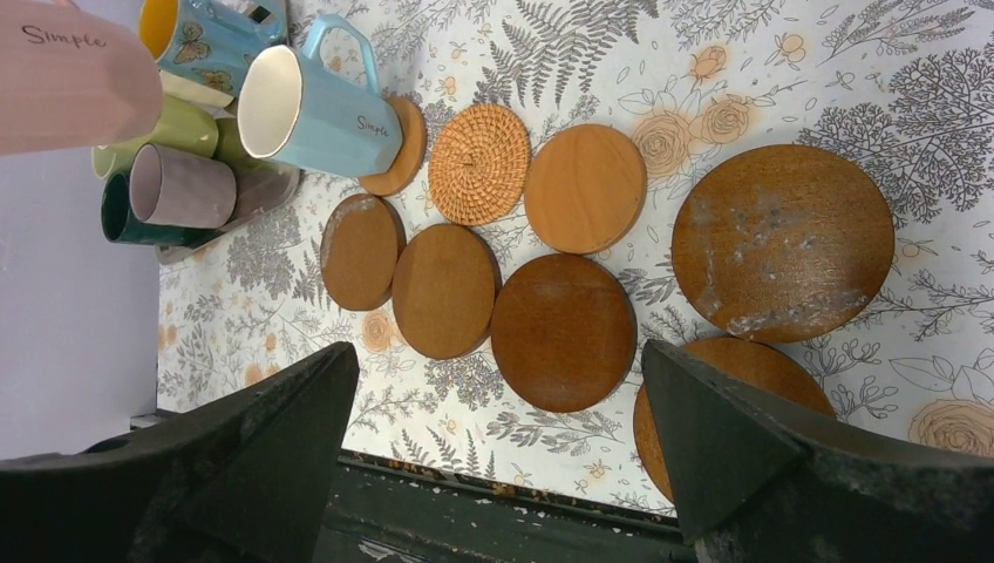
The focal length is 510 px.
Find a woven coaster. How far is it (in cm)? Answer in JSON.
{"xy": [481, 153], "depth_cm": 40.0}
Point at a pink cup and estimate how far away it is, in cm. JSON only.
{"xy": [184, 192], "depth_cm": 55.9}
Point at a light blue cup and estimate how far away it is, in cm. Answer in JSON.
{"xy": [319, 123], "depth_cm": 36.2}
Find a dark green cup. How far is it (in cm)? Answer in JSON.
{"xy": [126, 229], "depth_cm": 59.3}
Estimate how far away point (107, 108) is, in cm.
29.2
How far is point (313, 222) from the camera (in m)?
0.528
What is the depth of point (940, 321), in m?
0.244
